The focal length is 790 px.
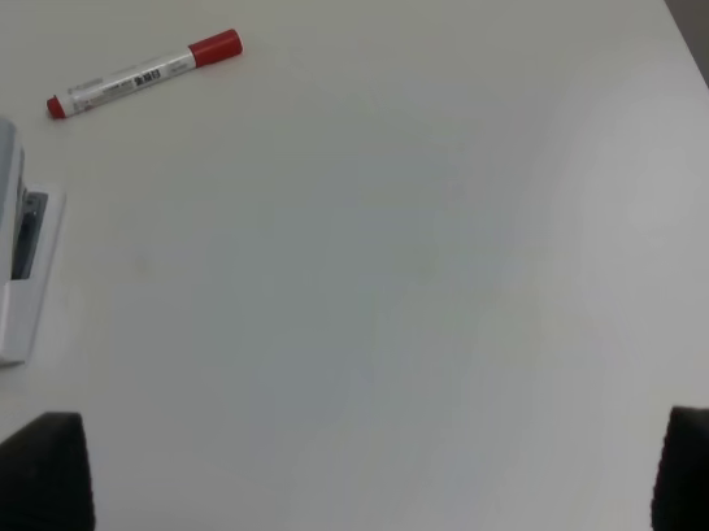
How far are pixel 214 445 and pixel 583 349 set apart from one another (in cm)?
20.8

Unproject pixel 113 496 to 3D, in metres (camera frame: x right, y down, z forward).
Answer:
(-0.119, 0.114, 0.394)

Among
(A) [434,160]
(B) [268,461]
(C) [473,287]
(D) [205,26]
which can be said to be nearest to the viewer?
(B) [268,461]

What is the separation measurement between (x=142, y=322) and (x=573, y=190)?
0.929 feet

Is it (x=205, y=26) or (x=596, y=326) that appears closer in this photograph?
(x=596, y=326)

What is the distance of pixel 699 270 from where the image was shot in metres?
0.476

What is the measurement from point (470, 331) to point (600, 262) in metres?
0.096

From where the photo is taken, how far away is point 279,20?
0.631 meters

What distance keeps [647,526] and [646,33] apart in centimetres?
39.5

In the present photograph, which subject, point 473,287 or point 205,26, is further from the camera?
point 205,26

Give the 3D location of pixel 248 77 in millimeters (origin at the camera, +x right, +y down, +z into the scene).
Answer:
(-78, -139, 588)

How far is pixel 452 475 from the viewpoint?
399 mm

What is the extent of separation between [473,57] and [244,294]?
0.267 metres

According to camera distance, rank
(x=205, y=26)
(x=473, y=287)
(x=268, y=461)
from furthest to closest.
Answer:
(x=205, y=26) > (x=473, y=287) > (x=268, y=461)

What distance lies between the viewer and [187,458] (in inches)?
15.98

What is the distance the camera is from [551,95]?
1.881 feet

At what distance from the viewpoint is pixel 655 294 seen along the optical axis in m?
0.466

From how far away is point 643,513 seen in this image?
38.6 centimetres

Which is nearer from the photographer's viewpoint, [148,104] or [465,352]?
[465,352]

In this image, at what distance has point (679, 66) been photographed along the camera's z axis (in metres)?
0.593

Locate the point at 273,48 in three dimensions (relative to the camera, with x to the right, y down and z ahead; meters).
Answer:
(-0.062, -0.166, 0.609)

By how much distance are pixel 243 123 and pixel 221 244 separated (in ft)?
0.358

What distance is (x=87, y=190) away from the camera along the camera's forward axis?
1.705 ft
